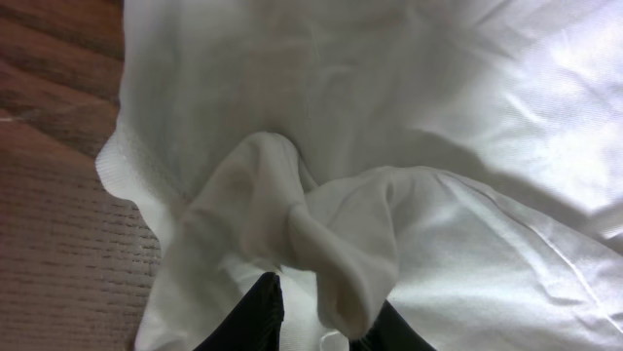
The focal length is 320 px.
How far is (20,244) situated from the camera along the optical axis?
3.74 inches

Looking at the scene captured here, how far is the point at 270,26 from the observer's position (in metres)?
0.089

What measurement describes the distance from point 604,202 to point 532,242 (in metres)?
0.035

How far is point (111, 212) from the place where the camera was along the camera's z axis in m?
0.096

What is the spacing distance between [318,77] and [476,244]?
9.0 cm

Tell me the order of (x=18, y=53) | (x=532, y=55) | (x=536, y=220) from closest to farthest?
(x=18, y=53), (x=532, y=55), (x=536, y=220)

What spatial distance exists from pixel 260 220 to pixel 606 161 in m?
0.137

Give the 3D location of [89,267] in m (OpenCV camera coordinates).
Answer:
(-0.073, 0.030, 0.101)

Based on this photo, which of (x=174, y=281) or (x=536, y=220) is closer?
(x=174, y=281)

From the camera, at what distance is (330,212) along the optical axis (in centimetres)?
10.7

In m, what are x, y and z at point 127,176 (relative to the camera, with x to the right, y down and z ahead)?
(-0.056, 0.000, 0.094)

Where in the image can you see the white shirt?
(331, 243)

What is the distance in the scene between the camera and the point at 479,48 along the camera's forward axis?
10.3 cm

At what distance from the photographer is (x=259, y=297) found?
74 mm

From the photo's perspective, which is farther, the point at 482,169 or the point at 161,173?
the point at 482,169

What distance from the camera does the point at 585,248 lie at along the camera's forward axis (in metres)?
0.135

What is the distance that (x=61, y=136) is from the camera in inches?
3.42

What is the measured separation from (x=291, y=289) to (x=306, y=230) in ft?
0.088
